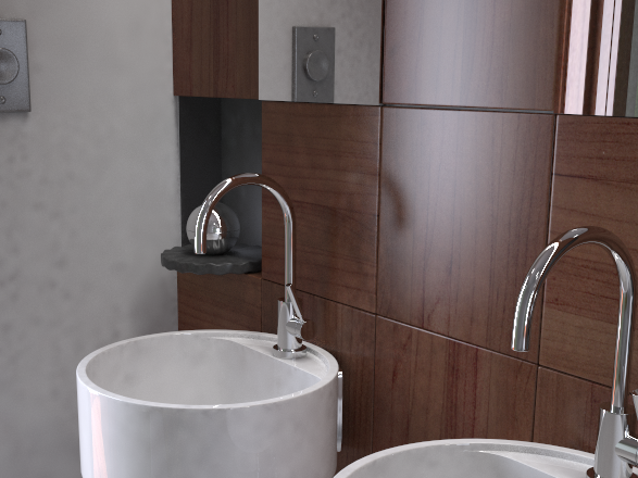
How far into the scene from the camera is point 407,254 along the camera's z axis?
1432 mm

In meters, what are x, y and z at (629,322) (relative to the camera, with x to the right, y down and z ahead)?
(0.34, 0.09, 1.08)

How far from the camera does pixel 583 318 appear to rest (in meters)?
1.19

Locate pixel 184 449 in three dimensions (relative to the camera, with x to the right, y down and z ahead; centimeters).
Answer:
(-19, 29, 132)

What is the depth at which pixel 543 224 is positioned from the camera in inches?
48.4

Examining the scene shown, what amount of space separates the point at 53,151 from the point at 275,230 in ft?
1.51

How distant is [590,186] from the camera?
117 centimetres

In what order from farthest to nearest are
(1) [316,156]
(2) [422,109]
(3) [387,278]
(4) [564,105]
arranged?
(1) [316,156]
(3) [387,278]
(2) [422,109]
(4) [564,105]

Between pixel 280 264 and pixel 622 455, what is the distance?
2.47 ft

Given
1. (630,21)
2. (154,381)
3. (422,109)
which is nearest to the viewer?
(630,21)

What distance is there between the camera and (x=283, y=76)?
1627mm

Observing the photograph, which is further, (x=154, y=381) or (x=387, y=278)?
(x=154, y=381)

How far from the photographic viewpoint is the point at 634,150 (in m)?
1.12

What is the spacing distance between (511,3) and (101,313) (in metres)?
1.04

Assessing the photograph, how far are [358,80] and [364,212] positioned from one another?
0.20 meters

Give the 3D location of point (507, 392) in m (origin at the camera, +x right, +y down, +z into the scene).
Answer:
(0.25, 0.21, 1.30)

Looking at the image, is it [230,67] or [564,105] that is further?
[230,67]

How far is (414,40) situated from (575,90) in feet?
0.94

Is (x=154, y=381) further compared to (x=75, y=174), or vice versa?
(x=75, y=174)

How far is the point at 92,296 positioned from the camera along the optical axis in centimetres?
189

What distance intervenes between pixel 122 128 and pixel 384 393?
0.77 metres

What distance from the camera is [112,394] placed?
1.36 m

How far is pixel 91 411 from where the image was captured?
4.57ft
